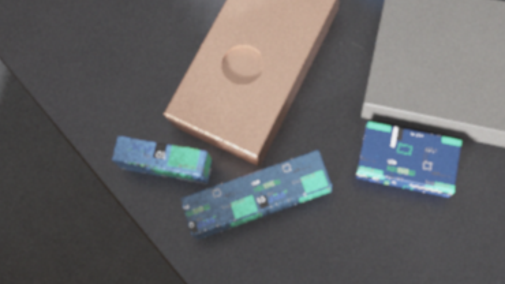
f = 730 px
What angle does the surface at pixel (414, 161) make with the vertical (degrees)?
90°

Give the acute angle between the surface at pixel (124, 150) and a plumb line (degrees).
90°

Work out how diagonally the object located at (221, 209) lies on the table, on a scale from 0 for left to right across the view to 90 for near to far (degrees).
19°

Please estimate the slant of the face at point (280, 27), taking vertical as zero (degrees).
90°

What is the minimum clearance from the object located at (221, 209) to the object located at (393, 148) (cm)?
2 cm

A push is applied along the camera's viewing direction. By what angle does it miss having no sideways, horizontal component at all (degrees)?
15°

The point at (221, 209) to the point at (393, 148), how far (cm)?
14 cm

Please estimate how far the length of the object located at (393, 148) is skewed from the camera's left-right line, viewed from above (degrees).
13°

